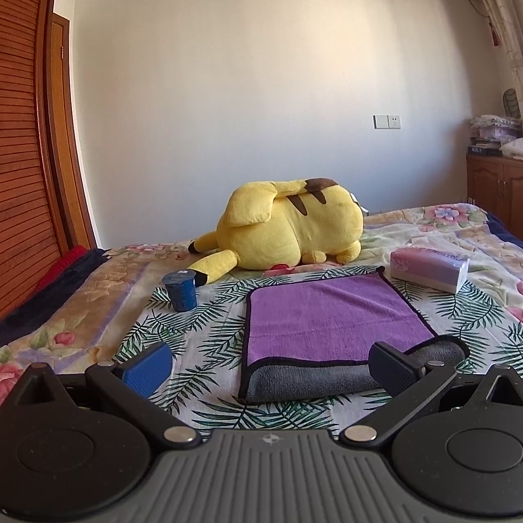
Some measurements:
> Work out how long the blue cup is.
0.078 m.
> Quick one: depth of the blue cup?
0.547 m.
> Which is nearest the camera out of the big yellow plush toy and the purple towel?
The purple towel.
